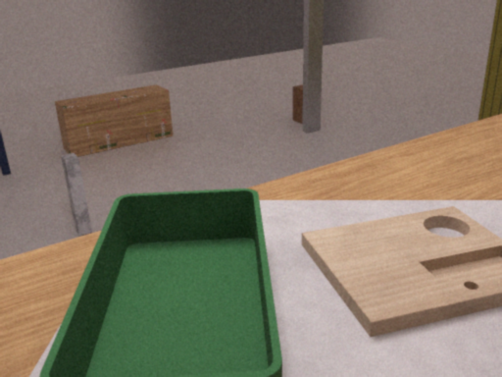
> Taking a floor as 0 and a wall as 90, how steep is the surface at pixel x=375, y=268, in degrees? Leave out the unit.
0
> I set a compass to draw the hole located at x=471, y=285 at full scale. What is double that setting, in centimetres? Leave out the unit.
1.2
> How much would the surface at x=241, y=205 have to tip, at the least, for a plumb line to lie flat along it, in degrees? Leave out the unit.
0
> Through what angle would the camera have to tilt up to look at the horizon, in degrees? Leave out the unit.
25
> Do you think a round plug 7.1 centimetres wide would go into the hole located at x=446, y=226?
No.
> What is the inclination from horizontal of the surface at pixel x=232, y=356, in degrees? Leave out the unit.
0
